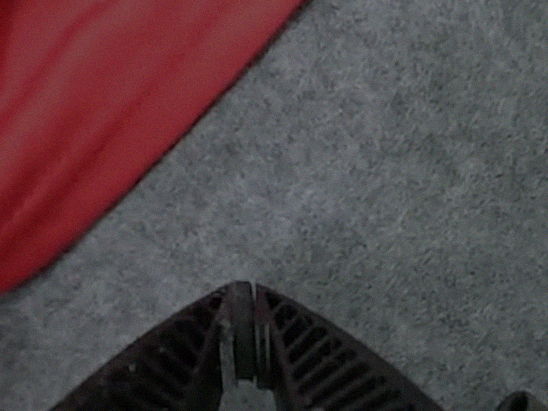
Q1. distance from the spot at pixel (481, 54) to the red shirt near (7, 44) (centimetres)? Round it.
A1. approximately 11 cm

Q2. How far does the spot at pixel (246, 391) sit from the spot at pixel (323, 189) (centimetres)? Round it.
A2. approximately 5 cm

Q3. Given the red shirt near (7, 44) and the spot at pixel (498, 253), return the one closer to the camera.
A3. the red shirt near (7, 44)

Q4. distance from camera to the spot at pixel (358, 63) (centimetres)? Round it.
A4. approximately 16 cm

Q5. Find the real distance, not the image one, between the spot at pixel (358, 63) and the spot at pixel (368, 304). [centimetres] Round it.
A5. approximately 6 cm

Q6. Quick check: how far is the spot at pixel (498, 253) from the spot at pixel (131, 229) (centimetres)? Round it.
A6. approximately 9 cm

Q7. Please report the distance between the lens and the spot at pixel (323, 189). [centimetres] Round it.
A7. approximately 16 cm

